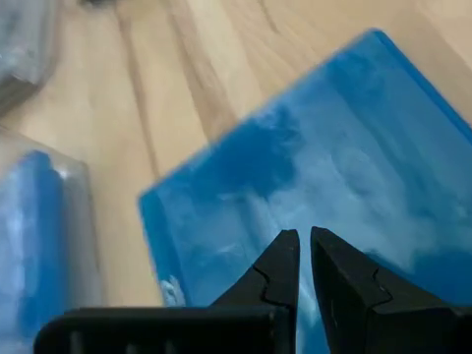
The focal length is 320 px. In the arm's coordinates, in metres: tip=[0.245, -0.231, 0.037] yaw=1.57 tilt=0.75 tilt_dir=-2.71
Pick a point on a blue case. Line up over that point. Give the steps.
Blue case: at (359, 160)
Where the gripper would land: (329, 249)
Error right in the image ≈ 0.019 m
Error up in the image ≈ 0.039 m
Image right, in the arm's axes = (cos(yaw), sin(yaw)) = (cos(1.57), sin(1.57)) = (0.001, 1.000)
Image up, in the arm's axes = (-sin(yaw), cos(yaw)) = (-1.000, 0.001)
Move = error right × image right + error up × image up = 0.019 × (0.001, 1.000) + 0.039 × (-1.000, 0.001) = (-0.039, 0.019) m
New position = tip + move = (0.245, -0.231) + (-0.039, 0.019) = (0.206, -0.212) m
Distance to move = √((-0.039)² + 0.019²) = 0.043 m
Already lined up (within 0.02 m)? 0.043 ≥ 0.02, so no
